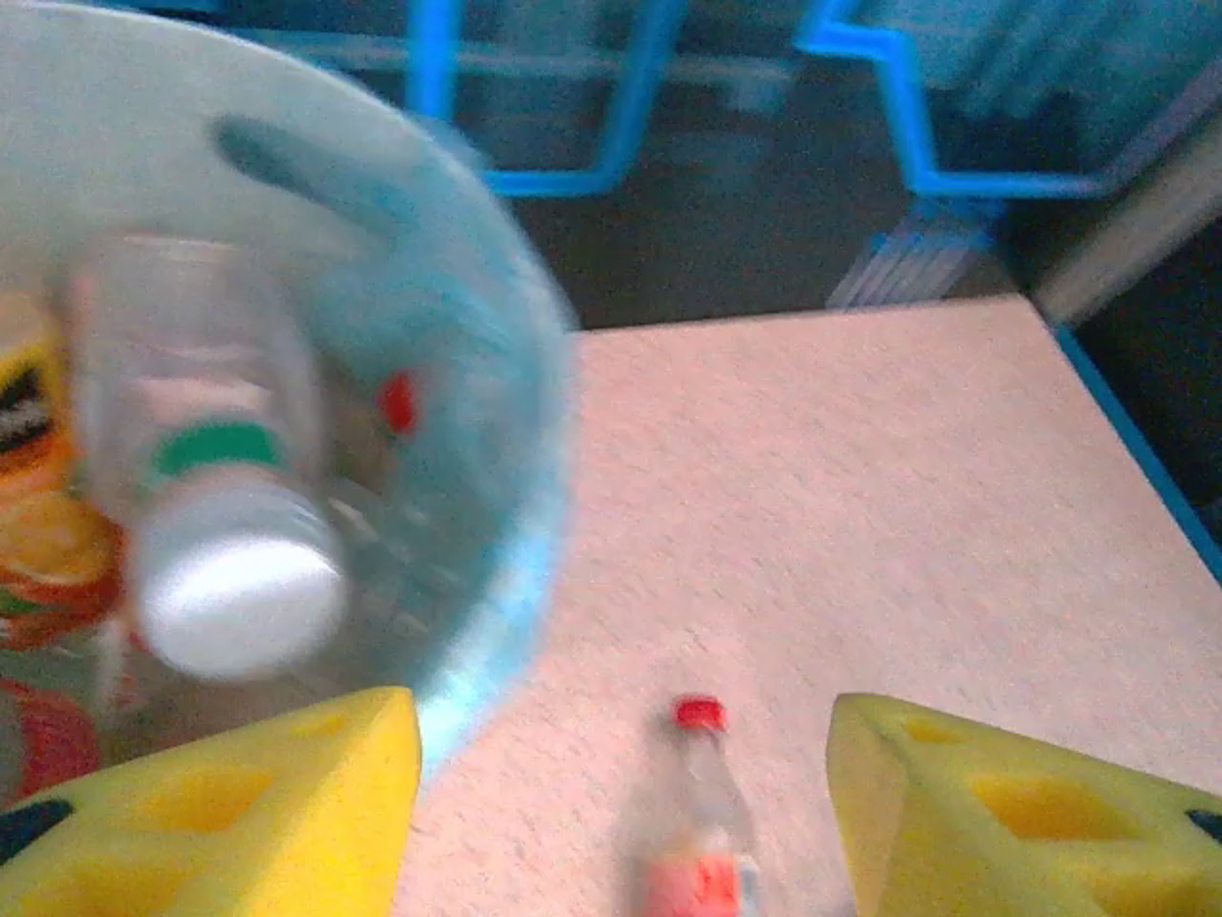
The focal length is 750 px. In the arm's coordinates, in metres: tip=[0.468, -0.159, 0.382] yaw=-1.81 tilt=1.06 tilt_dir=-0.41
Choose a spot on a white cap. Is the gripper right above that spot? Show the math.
White cap: at (226, 583)
Spot straight below the gripper: (423, 871)
Gap right in the picture ≈ -0.065 m
Gap up in the picture ≈ 0.036 m
Picture right, in the arm's axes = (cos(yaw), sin(yaw)) = (cos(-1.81), sin(-1.81)) = (-0.237, -0.972)
Picture up, in the arm's axes = (-sin(yaw), cos(yaw)) = (0.972, -0.237)
Move = gap right × picture right + gap up × picture up = -0.065 × (-0.237, -0.972) + 0.036 × (0.972, -0.237) = (0.050, 0.055) m
Goal = tip + move = (0.468, -0.159) + (0.050, 0.055) = (0.518, -0.104) m
Distance to move = √(0.050² + 0.055²) = 0.074 m
Lined up (within 0.02 m)? 0.074 ≥ 0.02, so no
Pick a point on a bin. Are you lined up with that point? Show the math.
Bin: at (487, 383)
Spot straight below the gripper: (423, 871)
Gap right in the picture ≈ -0.018 m, after correcting for the viewing angle (in raw pixels, the point is right of the landing spot)
Gap up in the picture ≈ 0.103 m
Picture right, in the arm's axes = (cos(yaw), sin(yaw)) = (cos(-1.81), sin(-1.81)) = (-0.237, -0.972)
Picture up, in the arm's axes = (-sin(yaw), cos(yaw)) = (0.972, -0.237)
Move = gap right × picture right + gap up × picture up = -0.018 × (-0.237, -0.972) + 0.103 × (0.972, -0.237) = (0.104, -0.007) m
Goal = tip + move = (0.468, -0.159) + (0.104, -0.007) = (0.572, -0.166) m
Distance to move = √(0.104² + (-0.007)²) = 0.104 m
Lined up (within 0.02 m)? 0.104 ≥ 0.02, so no
